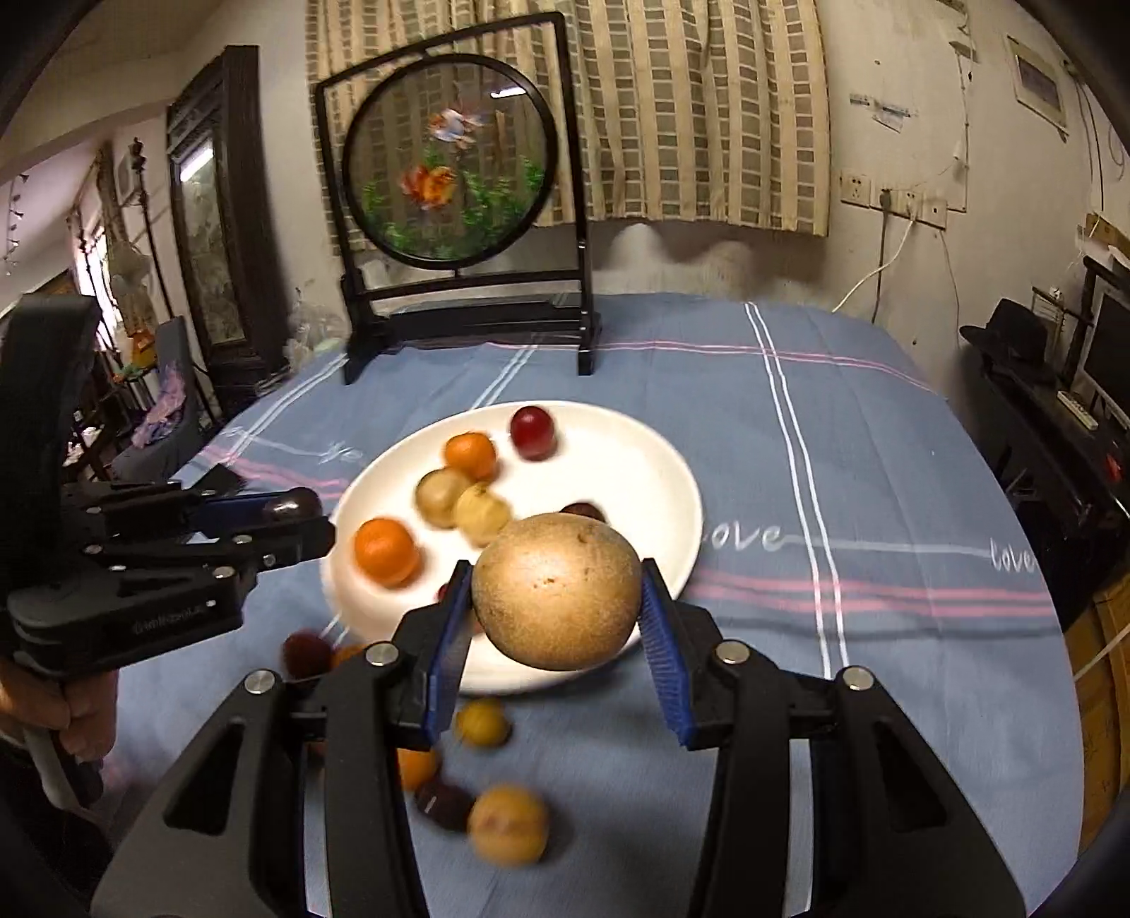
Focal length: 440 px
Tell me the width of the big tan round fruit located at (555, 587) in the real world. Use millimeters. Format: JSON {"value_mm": 42}
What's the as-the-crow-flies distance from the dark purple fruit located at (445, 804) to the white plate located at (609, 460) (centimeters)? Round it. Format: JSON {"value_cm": 26}
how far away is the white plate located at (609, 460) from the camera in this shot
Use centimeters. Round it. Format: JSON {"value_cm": 34}
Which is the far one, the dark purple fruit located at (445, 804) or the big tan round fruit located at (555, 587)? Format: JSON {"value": "dark purple fruit"}
